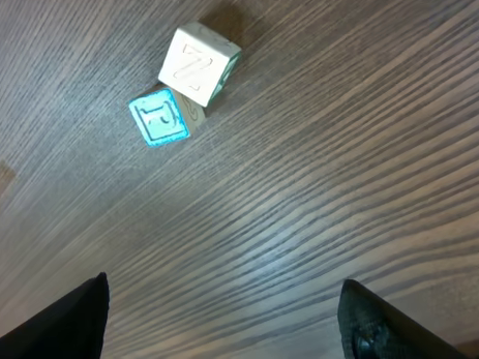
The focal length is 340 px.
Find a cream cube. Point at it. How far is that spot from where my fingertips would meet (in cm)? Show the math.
Where the fingertips would meet: pixel (222, 295), depth: about 9.5 cm
Cream cube: pixel (202, 58), depth: about 16.7 cm
Ahead = object depth - fingertip depth = 16.7 - 9.5 = 7.2 cm
Right of the fingertips: about -1.0 cm
Down from the fingertips: about -9.2 cm
Straight-line distance = sqrt(ahead^2 + right^2 + down^2) = sqrt(7.2^2 + (-1.0)^2 + (-9.2)^2) = 11.7 cm
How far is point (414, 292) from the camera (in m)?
0.237
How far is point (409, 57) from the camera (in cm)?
16.9
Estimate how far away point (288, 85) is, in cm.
19.2
